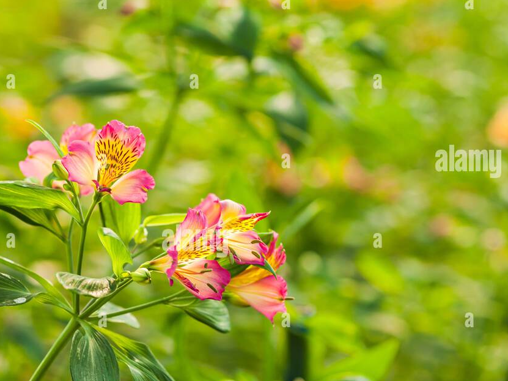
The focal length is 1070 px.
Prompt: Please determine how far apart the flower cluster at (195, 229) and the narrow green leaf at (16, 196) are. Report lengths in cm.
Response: 13.0 cm

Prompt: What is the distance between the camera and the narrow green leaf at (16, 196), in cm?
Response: 76.0 cm

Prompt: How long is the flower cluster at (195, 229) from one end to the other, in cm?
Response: 21.0 cm

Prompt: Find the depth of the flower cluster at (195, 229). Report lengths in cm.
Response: 75.8 cm

